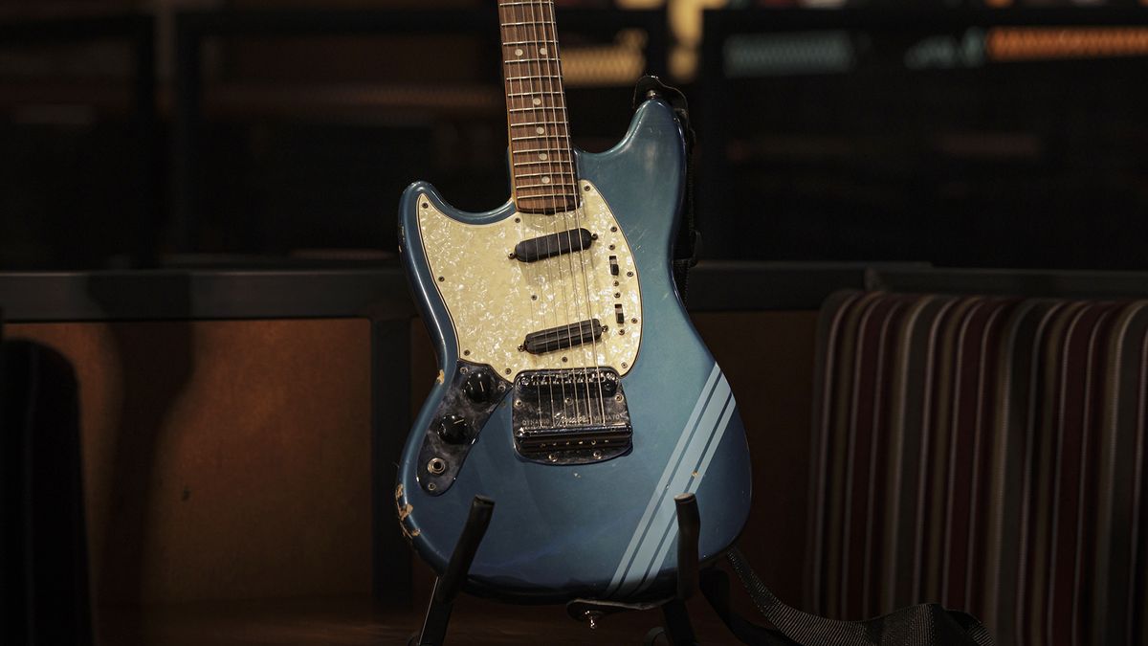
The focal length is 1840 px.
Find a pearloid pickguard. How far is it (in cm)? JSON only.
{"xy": [513, 286], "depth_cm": 167.2}
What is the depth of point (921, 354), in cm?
197.2
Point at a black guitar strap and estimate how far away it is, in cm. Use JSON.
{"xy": [687, 226], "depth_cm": 177.2}
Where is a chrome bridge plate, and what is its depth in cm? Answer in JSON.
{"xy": [570, 416], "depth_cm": 163.3}
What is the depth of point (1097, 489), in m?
1.783
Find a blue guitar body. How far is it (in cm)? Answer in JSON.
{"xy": [660, 399], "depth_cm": 165.0}
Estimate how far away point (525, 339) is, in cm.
165.8
